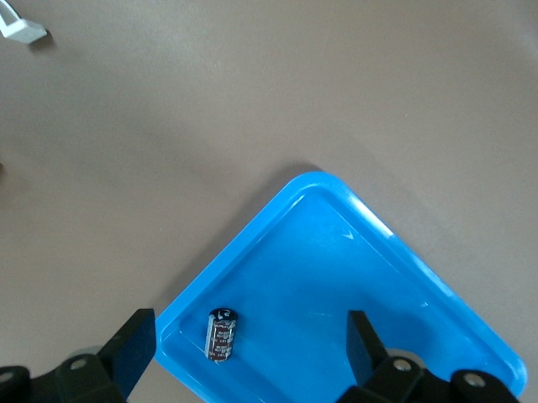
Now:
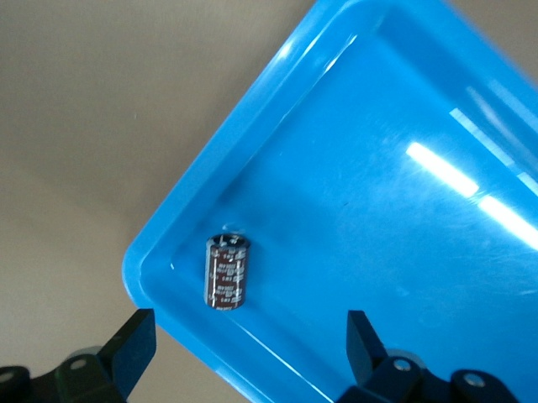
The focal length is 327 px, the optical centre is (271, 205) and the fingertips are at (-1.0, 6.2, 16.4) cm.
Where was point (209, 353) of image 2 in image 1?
[208, 393]
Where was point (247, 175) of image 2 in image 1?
[238, 271]
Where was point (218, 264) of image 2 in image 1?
[218, 331]
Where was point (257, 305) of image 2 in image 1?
[241, 358]
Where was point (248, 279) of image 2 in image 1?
[235, 340]
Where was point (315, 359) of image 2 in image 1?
[281, 395]
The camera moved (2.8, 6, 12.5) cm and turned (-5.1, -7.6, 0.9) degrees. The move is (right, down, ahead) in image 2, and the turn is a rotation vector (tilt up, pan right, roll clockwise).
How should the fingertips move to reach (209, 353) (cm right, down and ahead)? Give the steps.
Match in image 1: (208, 393)
Lens distortion: small
With the camera's turn undone = (208, 393) rotated by (5.1, 7.6, -0.9) degrees = (256, 354)
Disparity in x = 256 − 209 = 47 px
Pixels from centre = 256 − 271 = -15 px
Depth = (focal length × move right − pixels from centre × move ahead) / disparity = (327 × 2.8 − (-15) × 12.5) / 47 = (915.6 − (-187.5)) / 47 = 1103.1 / 47 = 23.5 cm
Right of the camera ≈ -4.5 cm
Down from the camera ≈ 10.8 cm
From the fingertips = (right, down, depth) − fingertips = (-4.5, 10.8, 23.5) − (-1.0, 6.2, 16.4) = (-3.5, 4.6, 7.1) cm
If I closed now, would that point be between the fingertips? no
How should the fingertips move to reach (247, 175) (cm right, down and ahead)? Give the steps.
Match in image 1: (238, 271)
Lens distortion: small
With the camera's turn undone = (238, 271) rotated by (5.1, 7.6, -0.9) degrees = (282, 241)
Disparity in y = 241 − 175 = 66 px
Pixels from centre = 241 − 205 = 36 px
Depth = (focal length × move down − pixels from centre × move ahead) / disparity = (327 × 6 − 36 × 12.5) / 66 = (1962 − 450) / 66 = 1512 / 66 = 22.9 cm
Right of the camera = (x − centre x) × depth / focal length = (247 − 271) × 22.9 / 327 = -1.7 cm
Down from the camera = (y − centre y) × depth / focal length = (175 − 205) × 22.9 / 327 = -2.1 cm
From the fingertips = (right, down, depth) − fingertips = (-1.7, -2.1, 22.9) − (-1.0, 6.2, 16.4) = (-0.7, -8.3, 6.5) cm
If I closed now, would that point be between the fingertips? no
